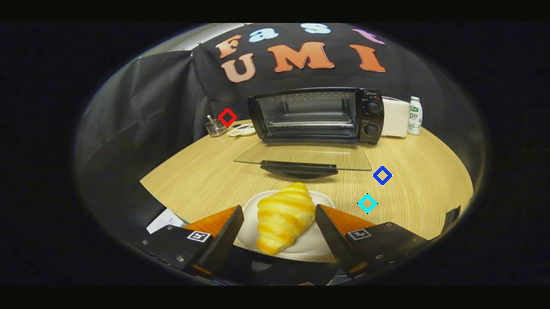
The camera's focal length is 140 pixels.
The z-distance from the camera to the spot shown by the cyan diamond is 0.19m.
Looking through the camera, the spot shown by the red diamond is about 1.15m away.
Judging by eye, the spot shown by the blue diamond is 0.23m from the camera.
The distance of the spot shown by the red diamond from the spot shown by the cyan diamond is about 1.25m.
